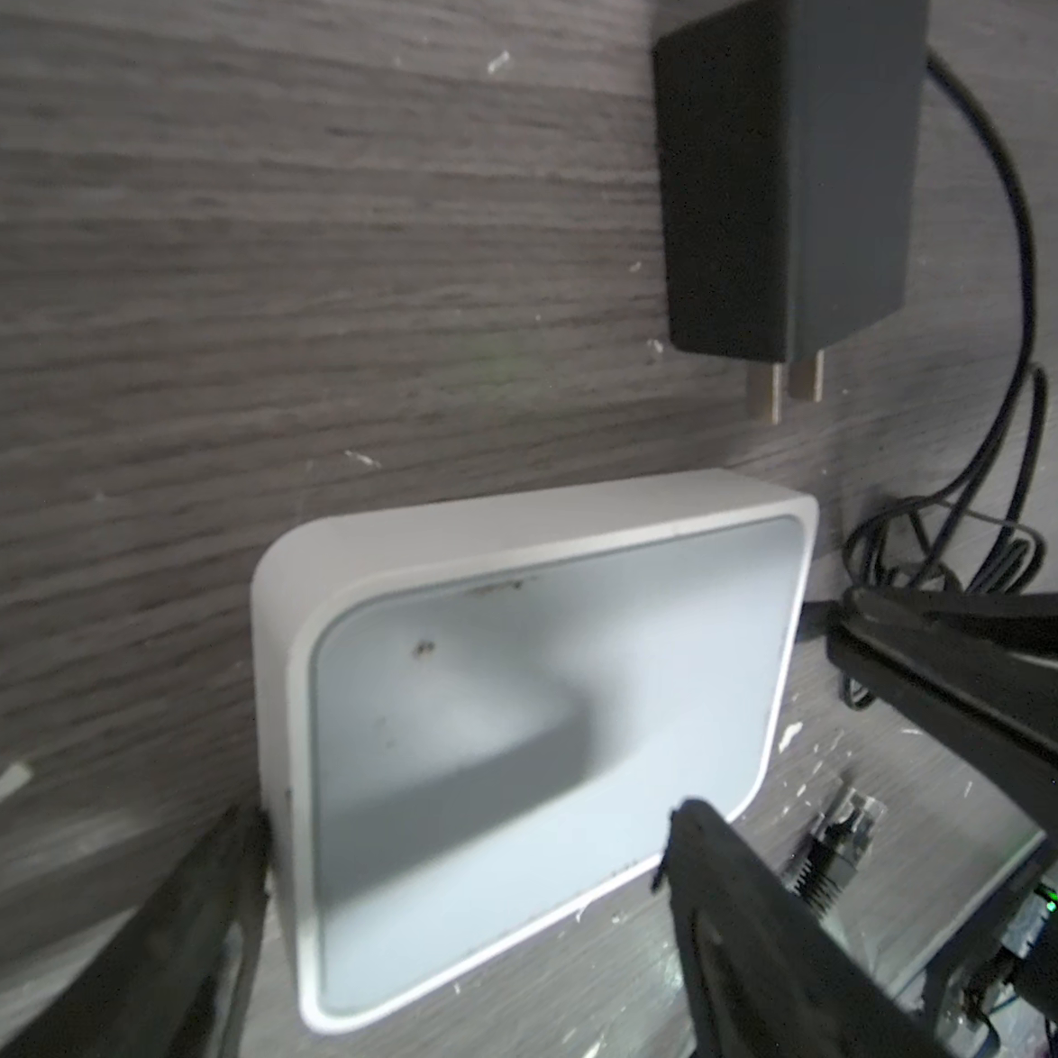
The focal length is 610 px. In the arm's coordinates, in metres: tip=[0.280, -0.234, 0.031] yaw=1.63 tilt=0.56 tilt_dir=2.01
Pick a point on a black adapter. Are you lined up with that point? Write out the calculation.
Black adapter: pixel (788, 84)
Going straight down, the gripper lands at: (458, 844)
Offset right in the picture ≈ 0.049 m
Offset up in the picture ≈ 0.103 m
Picture right, in the arm's axes = (cos(yaw), sin(yaw)) = (cos(1.63), sin(1.63)) = (-0.059, 0.998)
Picture up, in the arm's axes = (-sin(yaw), cos(yaw)) = (-0.998, -0.059)
Move = offset right × picture right + offset up × picture up = 0.049 × (-0.059, 0.998) + 0.103 × (-0.998, -0.059) = (-0.106, 0.043) m
Goal = tip + move = (0.280, -0.234) + (-0.106, 0.043) = (0.174, -0.191) m
Length of the move = √((-0.106)² + 0.043²) = 0.114 m
Lined up (within 0.02 m)? 0.114 ≥ 0.02, so no
